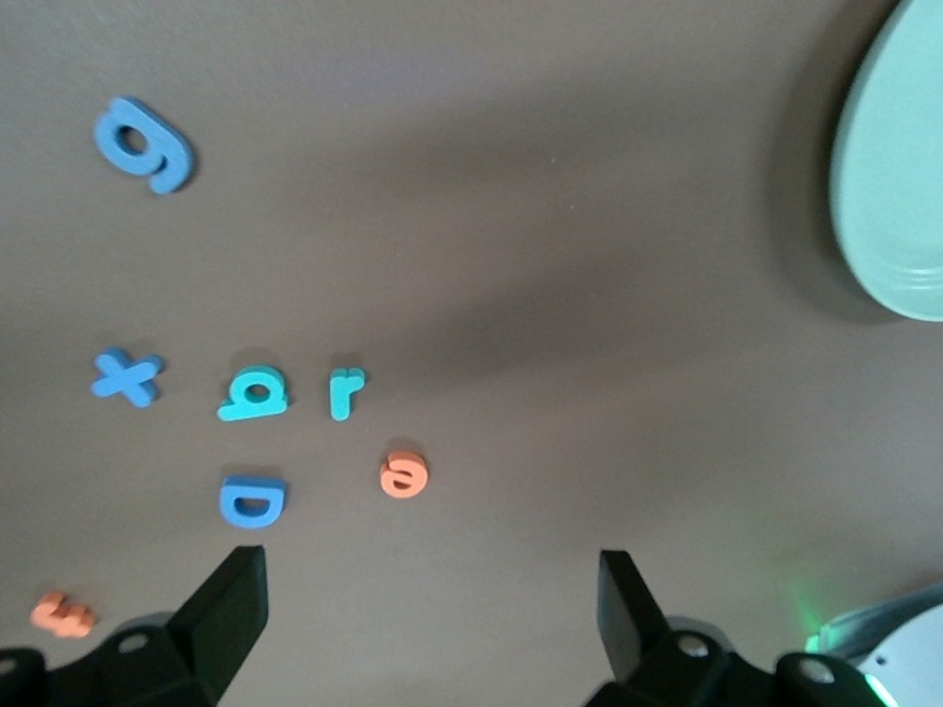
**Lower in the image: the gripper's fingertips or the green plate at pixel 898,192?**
the gripper's fingertips

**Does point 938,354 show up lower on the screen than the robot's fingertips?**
no

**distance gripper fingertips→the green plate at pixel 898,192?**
approx. 295 mm

